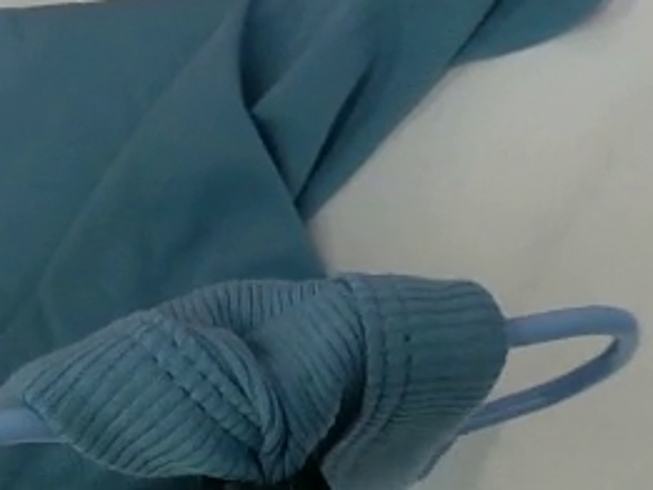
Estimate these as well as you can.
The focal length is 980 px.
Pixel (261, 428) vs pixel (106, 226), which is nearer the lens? Pixel (261, 428)
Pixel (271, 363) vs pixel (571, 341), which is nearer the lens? Pixel (271, 363)
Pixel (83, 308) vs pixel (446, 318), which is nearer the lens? Pixel (446, 318)
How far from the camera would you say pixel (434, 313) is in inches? Around 5.4 inches
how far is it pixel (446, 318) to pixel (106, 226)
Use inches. Around 9.6 inches
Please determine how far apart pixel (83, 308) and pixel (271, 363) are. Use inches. Around 9.5 inches
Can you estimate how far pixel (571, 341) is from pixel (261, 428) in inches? Around 8.6 inches
